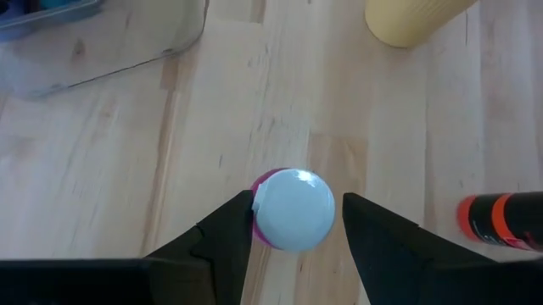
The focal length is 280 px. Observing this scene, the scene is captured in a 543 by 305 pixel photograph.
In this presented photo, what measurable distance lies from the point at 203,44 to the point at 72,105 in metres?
0.100

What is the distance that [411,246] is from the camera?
0.064 metres

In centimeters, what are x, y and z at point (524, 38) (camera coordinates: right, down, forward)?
(21.0, -9.8, 22.7)

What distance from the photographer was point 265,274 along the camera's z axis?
17.7cm

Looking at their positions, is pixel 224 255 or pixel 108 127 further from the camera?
pixel 108 127

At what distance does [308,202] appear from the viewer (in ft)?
0.304

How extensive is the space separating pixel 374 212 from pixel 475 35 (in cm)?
22.7

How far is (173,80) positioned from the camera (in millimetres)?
197

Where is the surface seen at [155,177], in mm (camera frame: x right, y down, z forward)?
(-79, 15, 183)

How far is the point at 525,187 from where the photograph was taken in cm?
20.3

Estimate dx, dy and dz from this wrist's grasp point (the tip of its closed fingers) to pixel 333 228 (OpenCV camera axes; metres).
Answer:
(0.031, 0.031, 0.077)

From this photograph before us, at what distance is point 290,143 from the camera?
7.68 inches

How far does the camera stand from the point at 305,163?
0.634 feet

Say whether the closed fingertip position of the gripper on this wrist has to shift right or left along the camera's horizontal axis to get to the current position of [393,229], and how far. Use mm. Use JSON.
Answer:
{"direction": "right", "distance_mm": 22}

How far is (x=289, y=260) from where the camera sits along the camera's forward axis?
0.591 ft

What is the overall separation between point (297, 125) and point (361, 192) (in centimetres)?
6.6

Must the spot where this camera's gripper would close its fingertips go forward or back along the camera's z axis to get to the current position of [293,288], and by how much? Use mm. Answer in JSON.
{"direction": "forward", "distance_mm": 67}

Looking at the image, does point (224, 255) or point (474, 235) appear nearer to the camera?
point (224, 255)

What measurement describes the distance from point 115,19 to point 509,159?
1.031 ft

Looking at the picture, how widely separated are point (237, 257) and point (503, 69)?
10.32 inches

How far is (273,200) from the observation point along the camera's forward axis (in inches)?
3.67

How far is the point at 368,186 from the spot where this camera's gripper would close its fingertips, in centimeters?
10.1

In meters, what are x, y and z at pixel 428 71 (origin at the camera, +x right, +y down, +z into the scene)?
(0.122, -0.066, 0.215)

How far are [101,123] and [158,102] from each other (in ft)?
0.132

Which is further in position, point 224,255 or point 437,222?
point 437,222
